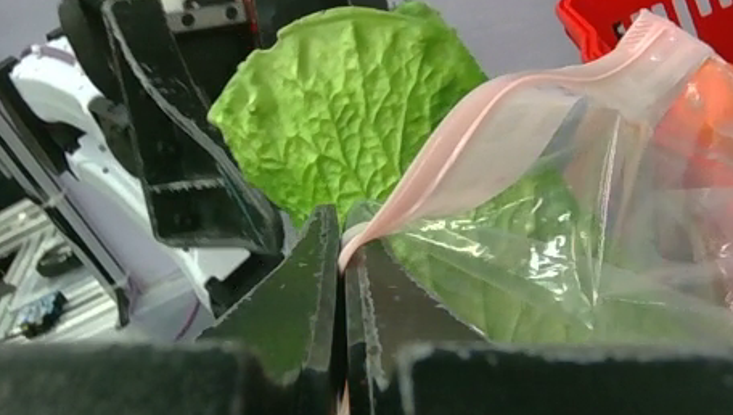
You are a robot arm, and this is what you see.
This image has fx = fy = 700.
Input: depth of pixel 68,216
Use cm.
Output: 86.2 cm
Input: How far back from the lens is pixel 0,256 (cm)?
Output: 131.2 cm
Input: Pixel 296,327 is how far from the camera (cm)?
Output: 8.4 cm
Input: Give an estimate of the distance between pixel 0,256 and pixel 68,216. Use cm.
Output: 56.0 cm
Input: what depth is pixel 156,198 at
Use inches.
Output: 10.7 in
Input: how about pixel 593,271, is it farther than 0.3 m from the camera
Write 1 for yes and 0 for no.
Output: 0
